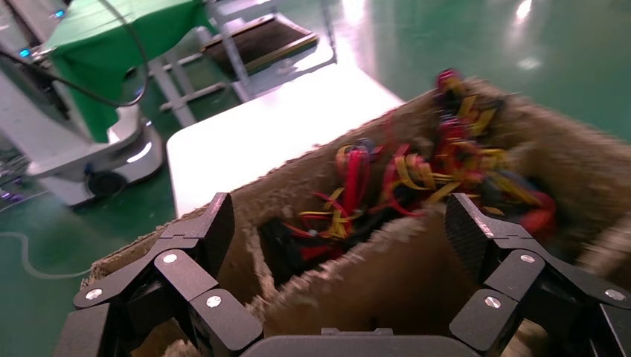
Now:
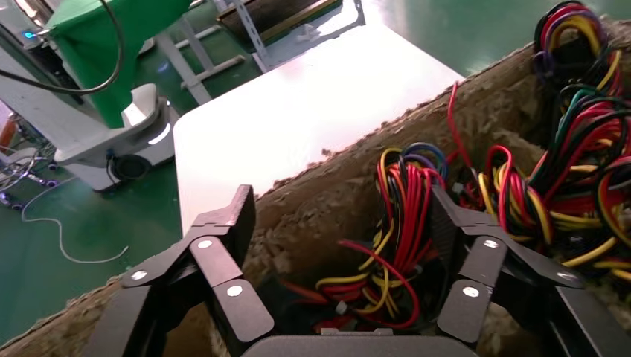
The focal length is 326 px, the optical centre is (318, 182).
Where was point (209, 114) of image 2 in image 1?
[199, 133]
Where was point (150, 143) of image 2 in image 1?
[128, 161]
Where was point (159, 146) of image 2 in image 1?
[137, 164]
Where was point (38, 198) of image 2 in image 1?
[1, 213]
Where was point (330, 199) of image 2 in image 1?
[318, 173]
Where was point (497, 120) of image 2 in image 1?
[418, 131]
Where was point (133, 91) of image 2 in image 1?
[118, 110]
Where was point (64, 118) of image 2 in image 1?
[45, 132]
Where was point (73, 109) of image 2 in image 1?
[56, 124]
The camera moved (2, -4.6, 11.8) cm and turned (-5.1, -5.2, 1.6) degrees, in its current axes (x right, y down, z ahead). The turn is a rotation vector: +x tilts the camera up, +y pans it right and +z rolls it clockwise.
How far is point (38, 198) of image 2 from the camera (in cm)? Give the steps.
Same point in image 1: (1, 213)
Lens distortion: small
With the camera's turn undone = (1, 213) rotated by (5.1, 5.2, -1.6) degrees = (56, 190)
Disparity in x = 56 − 38 = 18 px
Pixels from centre = 56 − 318 = -262 px
Depth = (focal length × move right − pixels from centre × move ahead) ÷ disparity = (326 × 2 − (-262) × 11.8) ÷ 18 = (652 − (-3091.6)) ÷ 18 = 3743.6 ÷ 18 = 208.0 cm
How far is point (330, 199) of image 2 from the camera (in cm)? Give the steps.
Same point in image 1: (318, 173)
Lens distortion: small
With the camera's turn undone = (318, 173) rotated by (5.1, 5.2, -1.6) degrees = (347, 143)
Disparity in y = 143 − 199 = -56 px
Pixels from centre = 143 − 182 = -39 px
Depth = (focal length × move down − pixels from centre × move ahead) ÷ disparity = (326 × (-4.6) − (-39) × 11.8) ÷ (-56) = (-1499.6 − (-460.2)) ÷ (-56) = -1039.4 ÷ (-56) = 18.6 cm
